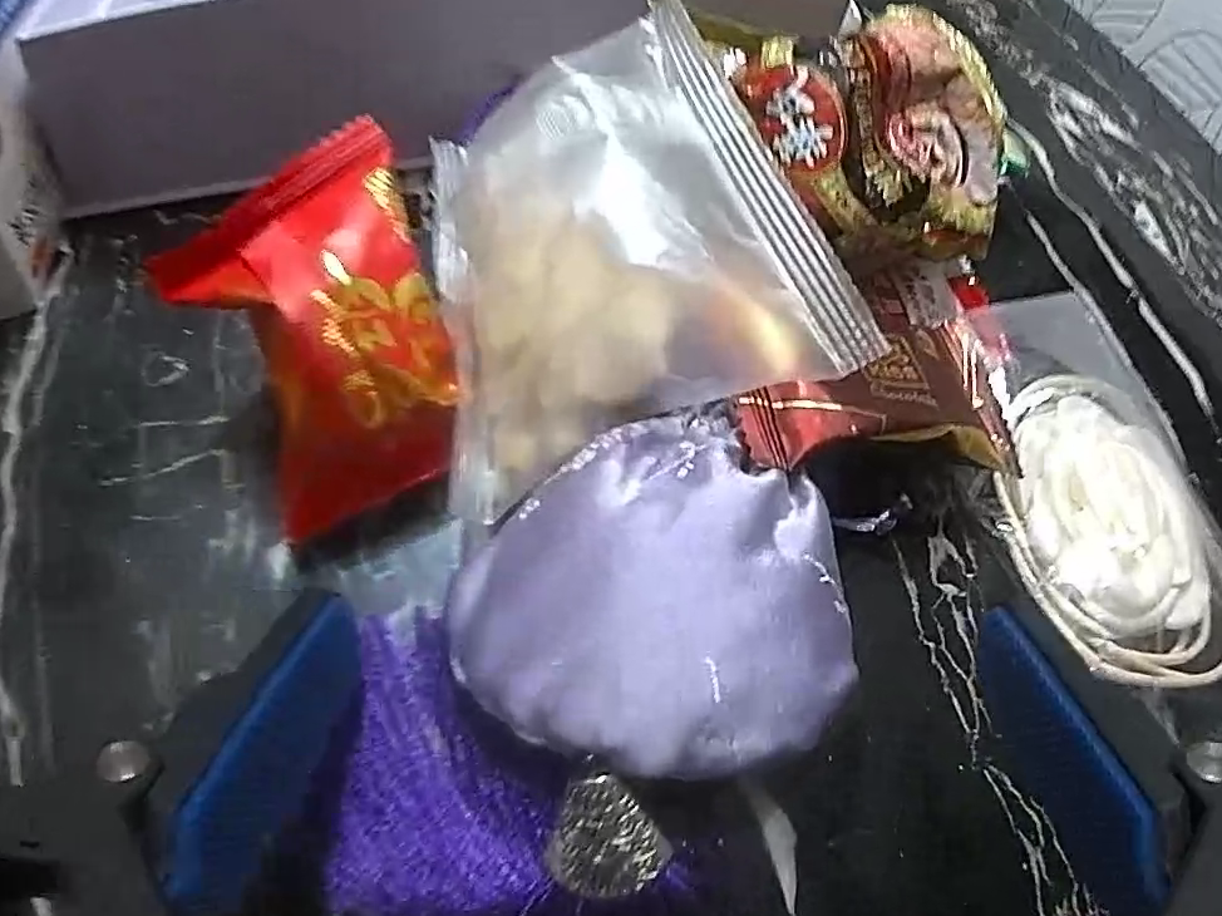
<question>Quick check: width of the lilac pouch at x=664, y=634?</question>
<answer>6 cm, roughly.</answer>
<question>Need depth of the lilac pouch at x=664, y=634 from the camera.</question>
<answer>10 cm, roughly.</answer>
